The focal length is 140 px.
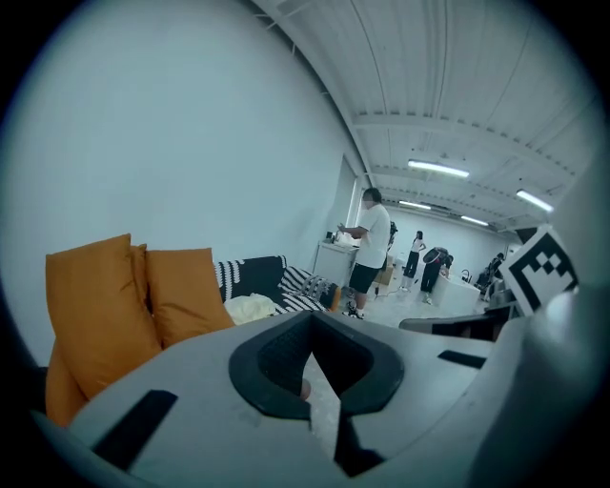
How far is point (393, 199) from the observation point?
434.3 cm

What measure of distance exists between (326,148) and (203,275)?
1.97 metres

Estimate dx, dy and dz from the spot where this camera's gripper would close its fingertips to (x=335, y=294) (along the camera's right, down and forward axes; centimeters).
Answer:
(22.5, 38.2, 103.9)

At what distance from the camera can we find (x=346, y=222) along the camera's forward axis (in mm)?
3442

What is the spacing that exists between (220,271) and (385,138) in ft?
10.31

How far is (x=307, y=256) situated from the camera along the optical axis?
76.30 inches

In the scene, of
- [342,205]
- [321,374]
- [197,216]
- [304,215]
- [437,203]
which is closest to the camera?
[197,216]

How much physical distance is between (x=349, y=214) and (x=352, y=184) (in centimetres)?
75.9

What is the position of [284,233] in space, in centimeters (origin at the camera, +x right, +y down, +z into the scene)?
(-22.8, -10.2, 142.8)

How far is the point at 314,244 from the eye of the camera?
202.4cm

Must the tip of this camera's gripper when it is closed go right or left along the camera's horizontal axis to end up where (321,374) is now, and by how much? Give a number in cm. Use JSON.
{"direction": "right", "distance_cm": 9.9}

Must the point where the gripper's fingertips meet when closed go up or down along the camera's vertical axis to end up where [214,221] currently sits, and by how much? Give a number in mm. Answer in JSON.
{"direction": "up", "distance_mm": 191}

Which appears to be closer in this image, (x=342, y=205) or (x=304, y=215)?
(x=304, y=215)

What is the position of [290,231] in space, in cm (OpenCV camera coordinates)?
(-17.9, -12.7, 150.3)

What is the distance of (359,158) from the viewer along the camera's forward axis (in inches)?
114.32

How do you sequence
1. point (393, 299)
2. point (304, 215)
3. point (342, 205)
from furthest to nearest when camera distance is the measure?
point (342, 205)
point (393, 299)
point (304, 215)

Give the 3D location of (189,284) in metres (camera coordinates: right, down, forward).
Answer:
(-0.570, 0.201, 0.565)

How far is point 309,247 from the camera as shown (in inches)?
75.64

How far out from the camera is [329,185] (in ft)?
6.62

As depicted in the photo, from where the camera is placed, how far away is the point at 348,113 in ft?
5.21

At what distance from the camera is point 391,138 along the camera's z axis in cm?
202.8

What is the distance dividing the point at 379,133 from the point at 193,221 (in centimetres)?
295.4

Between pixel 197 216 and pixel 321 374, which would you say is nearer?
pixel 197 216

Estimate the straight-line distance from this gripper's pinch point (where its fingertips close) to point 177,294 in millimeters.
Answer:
734

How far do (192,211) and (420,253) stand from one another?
5.71 m

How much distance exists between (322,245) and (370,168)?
2637 millimetres
